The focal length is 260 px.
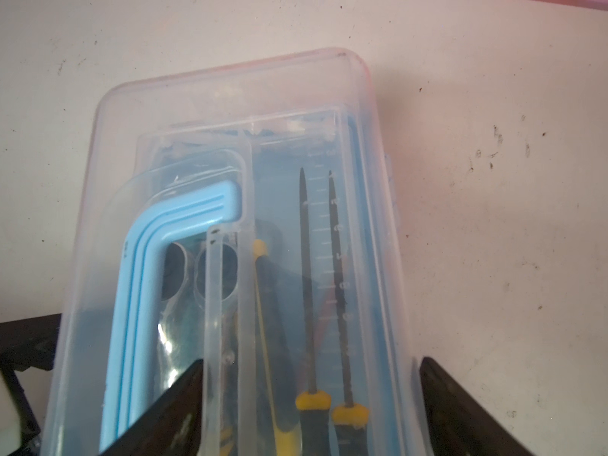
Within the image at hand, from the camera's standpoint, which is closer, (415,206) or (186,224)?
(186,224)

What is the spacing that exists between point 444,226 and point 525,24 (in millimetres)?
221

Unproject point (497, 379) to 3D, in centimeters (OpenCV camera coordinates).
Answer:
(14.2, 10.4, 18.3)

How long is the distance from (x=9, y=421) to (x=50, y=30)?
1.423 ft

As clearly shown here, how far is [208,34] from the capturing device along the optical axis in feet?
0.998

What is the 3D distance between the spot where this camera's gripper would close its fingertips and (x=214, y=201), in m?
0.068

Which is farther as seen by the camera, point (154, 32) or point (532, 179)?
point (154, 32)

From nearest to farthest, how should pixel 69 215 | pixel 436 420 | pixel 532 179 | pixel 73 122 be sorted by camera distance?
pixel 436 420 → pixel 532 179 → pixel 69 215 → pixel 73 122

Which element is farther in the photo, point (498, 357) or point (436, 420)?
point (498, 357)

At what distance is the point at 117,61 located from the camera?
314 millimetres

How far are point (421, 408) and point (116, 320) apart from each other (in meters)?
0.136

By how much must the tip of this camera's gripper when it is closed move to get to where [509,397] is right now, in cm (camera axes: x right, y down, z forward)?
(14.7, 6.4, 8.6)

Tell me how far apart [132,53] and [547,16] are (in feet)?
1.499

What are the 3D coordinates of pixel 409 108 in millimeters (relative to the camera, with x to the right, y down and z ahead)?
(103, -110, 246)

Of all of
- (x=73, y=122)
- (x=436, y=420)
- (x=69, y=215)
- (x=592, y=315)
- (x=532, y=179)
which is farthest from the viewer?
(x=73, y=122)

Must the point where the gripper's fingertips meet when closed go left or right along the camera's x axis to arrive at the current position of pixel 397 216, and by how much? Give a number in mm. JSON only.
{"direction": "right", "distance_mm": 81}

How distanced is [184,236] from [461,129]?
253 mm

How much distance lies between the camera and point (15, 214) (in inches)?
11.03

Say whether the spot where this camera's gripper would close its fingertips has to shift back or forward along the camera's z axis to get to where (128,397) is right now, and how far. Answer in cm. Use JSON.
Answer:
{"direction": "back", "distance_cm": 2.3}

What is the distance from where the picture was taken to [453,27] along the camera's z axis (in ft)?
0.857

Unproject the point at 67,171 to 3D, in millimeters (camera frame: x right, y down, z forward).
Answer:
(-259, -58, 284)

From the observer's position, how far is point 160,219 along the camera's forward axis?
8.9 cm

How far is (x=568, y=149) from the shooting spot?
0.709ft

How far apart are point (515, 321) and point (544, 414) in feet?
0.189

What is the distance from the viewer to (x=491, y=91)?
239 millimetres

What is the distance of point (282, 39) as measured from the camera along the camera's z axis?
287mm

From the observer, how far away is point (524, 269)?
0.198 meters
